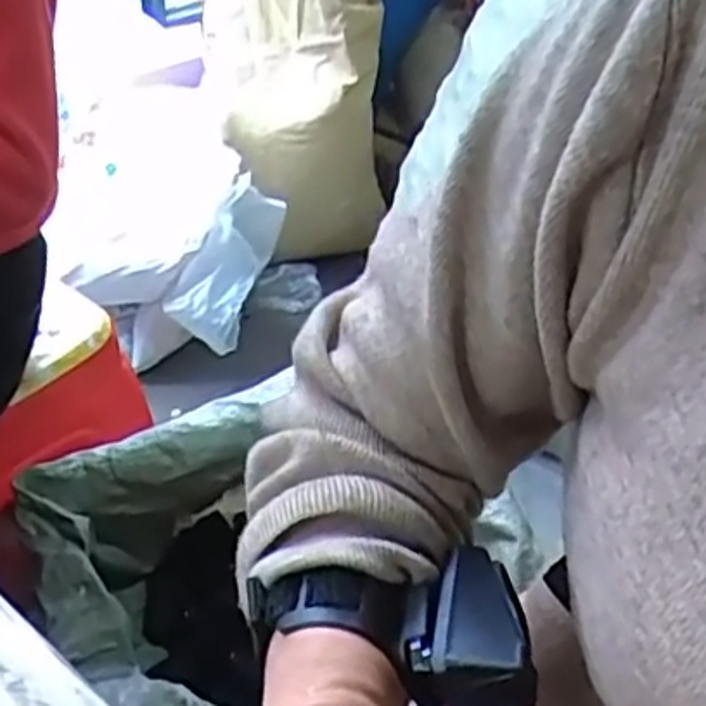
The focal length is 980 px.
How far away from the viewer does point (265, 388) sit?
0.822 metres

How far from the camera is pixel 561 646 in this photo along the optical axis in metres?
0.404

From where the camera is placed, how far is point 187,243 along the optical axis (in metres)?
2.021

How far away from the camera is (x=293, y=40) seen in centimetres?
161.7

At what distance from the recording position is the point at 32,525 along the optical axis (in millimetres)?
761

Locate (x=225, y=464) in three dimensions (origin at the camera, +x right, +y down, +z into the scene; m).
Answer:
(-0.106, 0.093, 0.804)

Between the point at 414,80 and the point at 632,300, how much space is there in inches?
69.75

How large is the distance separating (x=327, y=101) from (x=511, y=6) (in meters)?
0.461

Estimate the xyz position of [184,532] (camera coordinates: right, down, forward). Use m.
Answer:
(-0.172, 0.183, 0.980)

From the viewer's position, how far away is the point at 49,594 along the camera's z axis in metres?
0.736

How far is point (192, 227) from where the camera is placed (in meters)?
2.026

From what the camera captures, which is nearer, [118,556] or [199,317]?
[118,556]

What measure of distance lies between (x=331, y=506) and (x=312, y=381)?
58mm

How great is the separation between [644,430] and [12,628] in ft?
0.844

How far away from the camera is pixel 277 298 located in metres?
1.782

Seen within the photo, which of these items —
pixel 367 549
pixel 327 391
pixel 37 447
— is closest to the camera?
pixel 367 549

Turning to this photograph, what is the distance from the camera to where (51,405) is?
87.8cm

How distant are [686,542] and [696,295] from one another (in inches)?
2.41

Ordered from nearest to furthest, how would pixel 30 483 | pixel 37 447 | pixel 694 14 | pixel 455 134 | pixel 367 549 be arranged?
pixel 694 14
pixel 367 549
pixel 30 483
pixel 37 447
pixel 455 134

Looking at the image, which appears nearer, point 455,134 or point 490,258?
point 490,258

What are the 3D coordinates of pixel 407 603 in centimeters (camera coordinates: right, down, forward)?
(1.9, 8.6, 33.4)

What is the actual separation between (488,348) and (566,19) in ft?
0.330

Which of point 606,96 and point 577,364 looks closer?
point 606,96
